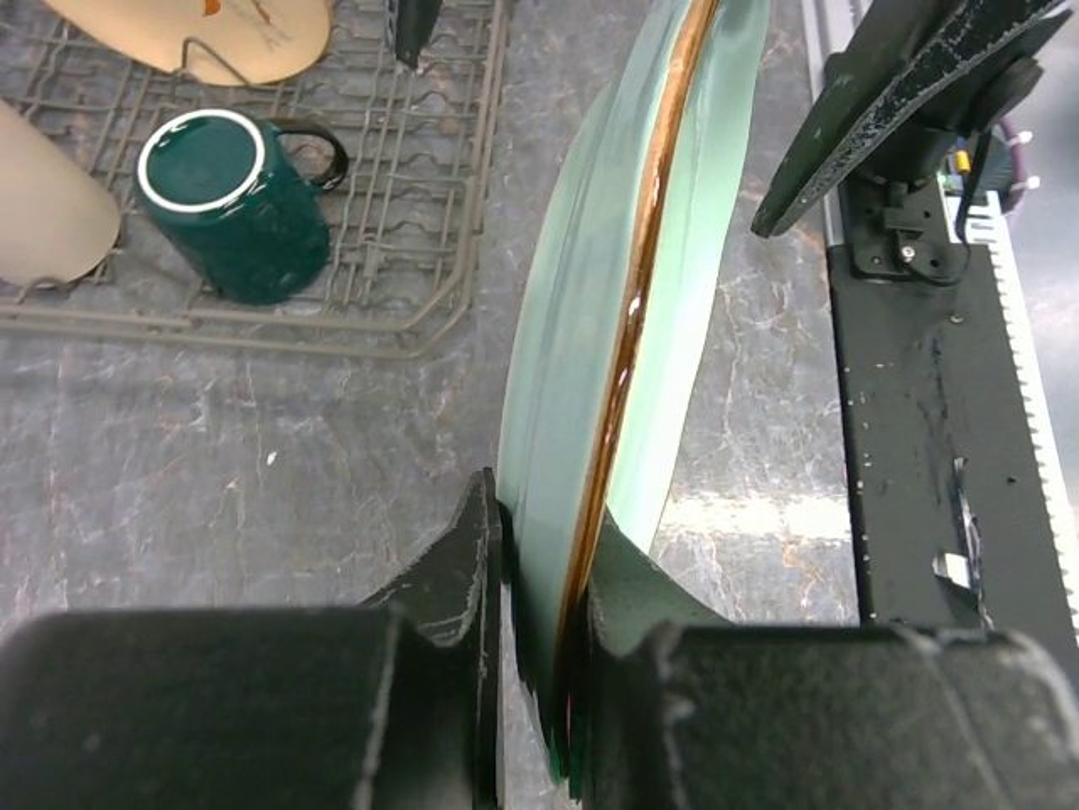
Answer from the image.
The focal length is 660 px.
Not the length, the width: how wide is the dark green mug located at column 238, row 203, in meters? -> 0.106 m or so.
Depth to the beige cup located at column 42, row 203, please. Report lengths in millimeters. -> The beige cup located at column 42, row 203 sits about 386 mm away.
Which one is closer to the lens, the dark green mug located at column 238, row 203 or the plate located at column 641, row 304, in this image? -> I'd say the plate.
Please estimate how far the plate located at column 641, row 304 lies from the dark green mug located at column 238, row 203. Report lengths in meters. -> I'd say 0.338 m.
